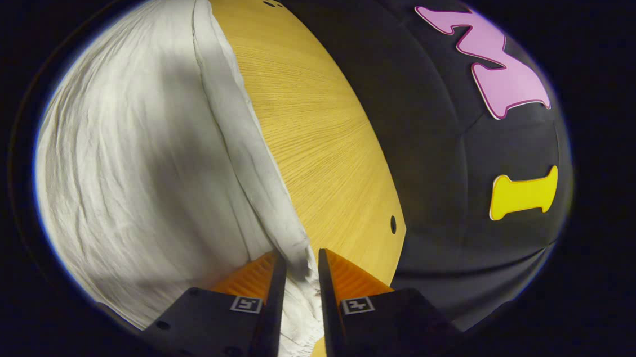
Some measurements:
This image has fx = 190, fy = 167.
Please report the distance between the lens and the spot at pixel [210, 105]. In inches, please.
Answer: 4.6
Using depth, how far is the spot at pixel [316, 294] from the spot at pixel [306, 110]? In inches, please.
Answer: 10.3
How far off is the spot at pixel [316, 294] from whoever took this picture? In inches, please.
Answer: 5.6
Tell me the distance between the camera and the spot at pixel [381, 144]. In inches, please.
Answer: 19.7
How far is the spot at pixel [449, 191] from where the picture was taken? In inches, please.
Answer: 16.4
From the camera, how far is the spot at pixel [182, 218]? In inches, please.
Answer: 3.5
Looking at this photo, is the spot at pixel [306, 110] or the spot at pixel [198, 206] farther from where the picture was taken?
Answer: spot at pixel [306, 110]
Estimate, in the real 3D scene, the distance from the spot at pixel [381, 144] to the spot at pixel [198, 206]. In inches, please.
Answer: 19.7
